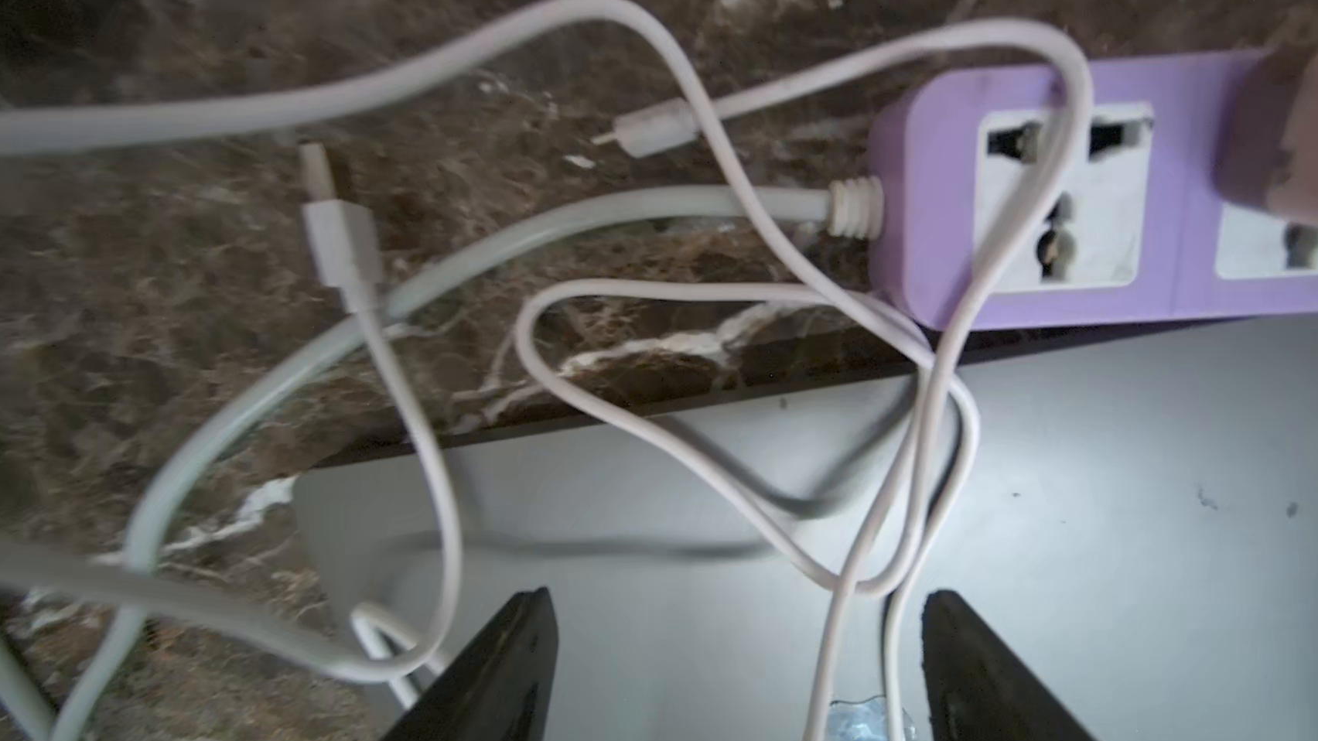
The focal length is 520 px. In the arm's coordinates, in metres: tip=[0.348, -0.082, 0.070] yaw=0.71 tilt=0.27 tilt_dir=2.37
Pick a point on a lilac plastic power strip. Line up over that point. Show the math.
Lilac plastic power strip: at (929, 130)
Spot straight below the gripper: (738, 509)
Error right in the picture ≈ 0.038 m
Error up in the picture ≈ 0.083 m
Picture right, in the arm's axes = (cos(yaw), sin(yaw)) = (cos(0.71), sin(0.71)) = (0.758, 0.652)
Picture up, in the arm's axes = (-sin(yaw), cos(yaw)) = (-0.652, 0.758)
Move = error right · picture right + error up · picture up = 0.038 · (0.758, 0.652) + 0.083 · (-0.652, 0.758) = (-0.025, 0.088) m
Goal = tip + move = (0.348, -0.082) + (-0.025, 0.088) = (0.323, 0.006) m
Length of the move = √((-0.025)² + 0.088²) = 0.091 m
Lined up already (within 0.02 m)? 0.091 ≥ 0.02, so no
